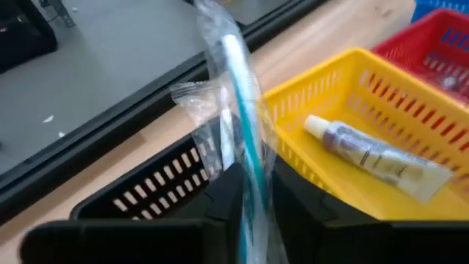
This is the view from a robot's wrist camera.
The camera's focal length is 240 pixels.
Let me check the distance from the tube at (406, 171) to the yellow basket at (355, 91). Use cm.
7.9

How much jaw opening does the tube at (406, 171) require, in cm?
2.5

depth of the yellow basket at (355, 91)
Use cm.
20.9

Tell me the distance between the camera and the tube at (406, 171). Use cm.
16.4

